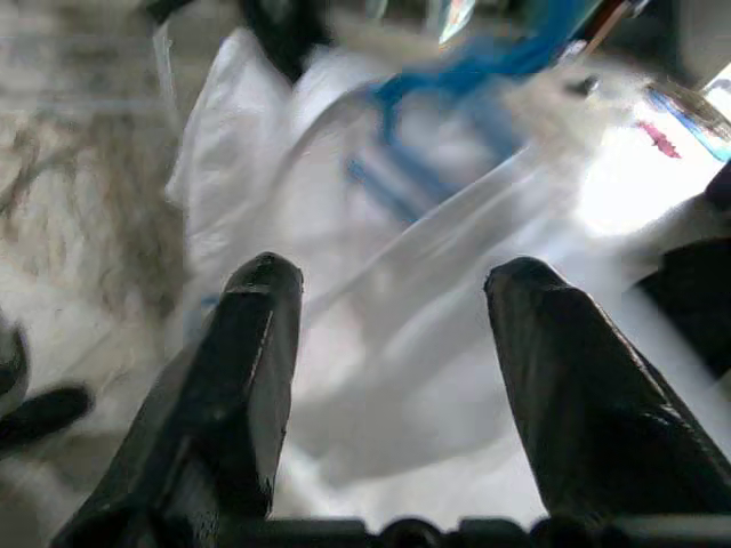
Of the point at (101, 126) and the point at (242, 267), the one in front from the camera's view is the point at (242, 267).
The range from the camera to the point at (121, 200) is 0.961m.
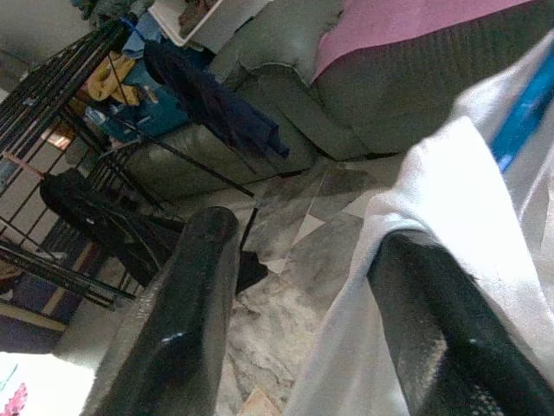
Of the point at (455, 47) and the point at (433, 224), the one in front from the camera's view is the point at (433, 224).
The range from the camera to the point at (481, 237) is 0.093m.
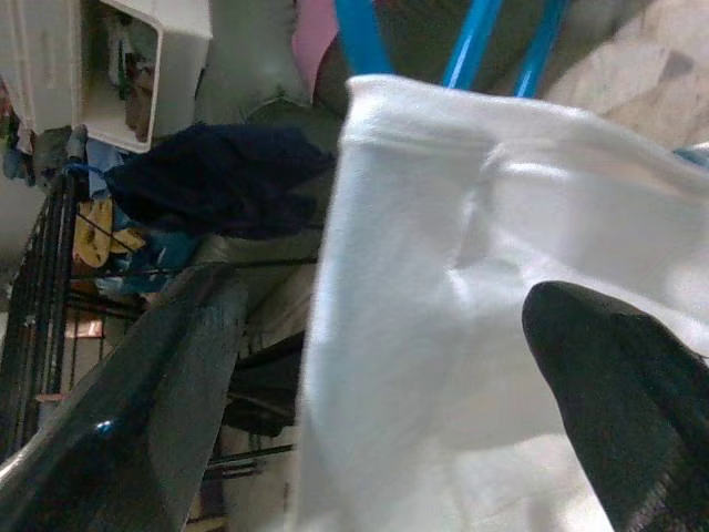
Of the point at (695, 371) and the point at (656, 124), the one in front from the camera's view is the point at (695, 371).
The range from the camera to the point at (50, 95) is 1.067m.
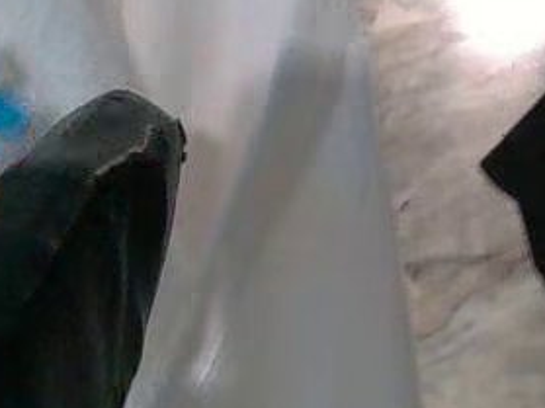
Of the point at (542, 399) and the point at (503, 172), the one in front from the camera's view is the point at (503, 172).
The range from the camera to the point at (16, 315) is 0.065m.
